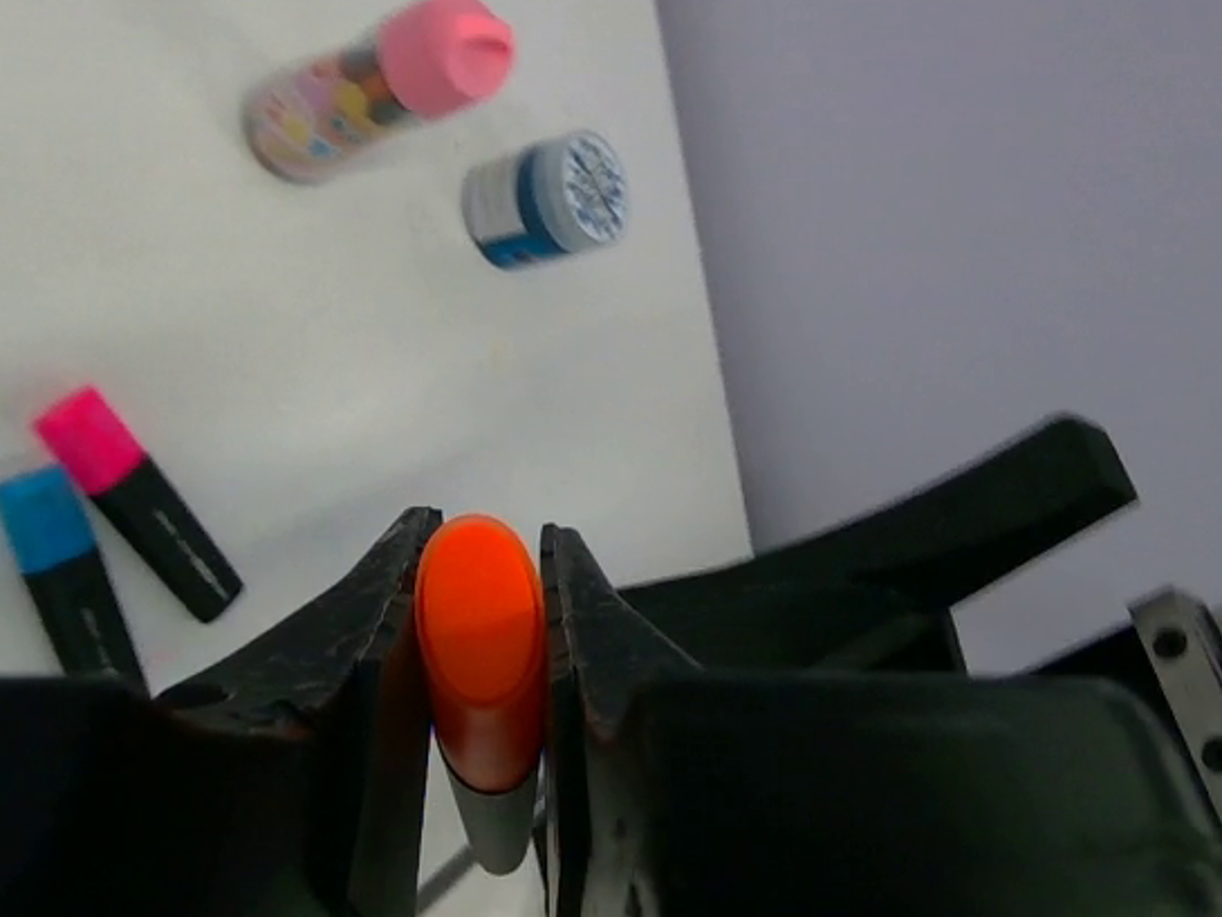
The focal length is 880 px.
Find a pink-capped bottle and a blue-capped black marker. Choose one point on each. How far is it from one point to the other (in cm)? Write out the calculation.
Pink-capped bottle: at (433, 61), depth ~ 31.6 cm
Blue-capped black marker: at (41, 512), depth ~ 30.2 cm
Gap in the image plane ~ 21.0 cm
Depth gap = 31.6 - 30.2 = 1.4 cm
Total distance = sqrt(gap in the image plane**2 + depth gap**2) = sqrt(21.0**2 + 1.4**2) = 21.0 cm
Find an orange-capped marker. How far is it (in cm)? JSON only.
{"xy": [478, 588], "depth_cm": 10.0}
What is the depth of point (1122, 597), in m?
0.635
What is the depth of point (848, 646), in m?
0.196
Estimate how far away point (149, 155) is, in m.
0.355
